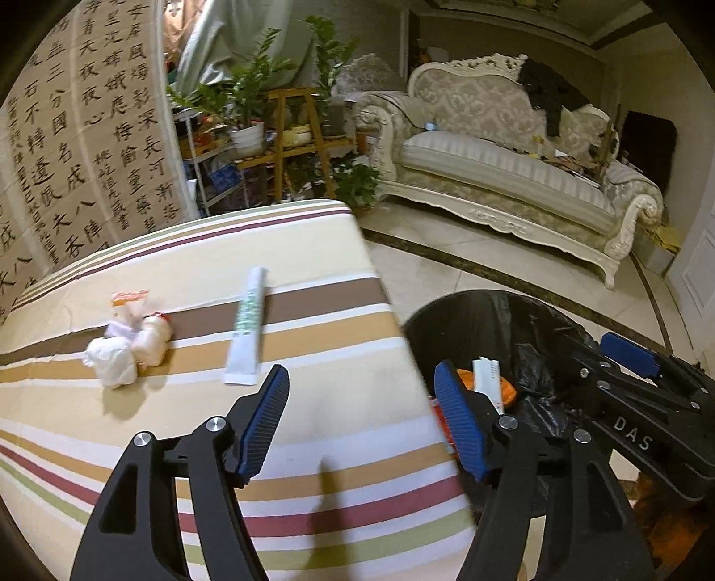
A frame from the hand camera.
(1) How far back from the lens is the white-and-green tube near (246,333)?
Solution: The z-distance from the camera to the white-and-green tube near (246,333) is 0.172 m.
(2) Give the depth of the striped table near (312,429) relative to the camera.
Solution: The distance from the camera to the striped table near (312,429) is 0.136 m.
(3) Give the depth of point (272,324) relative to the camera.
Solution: The distance from the camera to point (272,324) is 0.190 m.
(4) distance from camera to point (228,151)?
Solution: Looking through the camera, point (228,151) is about 1.127 m away.
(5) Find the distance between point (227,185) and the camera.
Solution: The z-distance from the camera to point (227,185) is 1.216 m.
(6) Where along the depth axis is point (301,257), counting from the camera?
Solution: The scene depth at point (301,257) is 0.245 m.
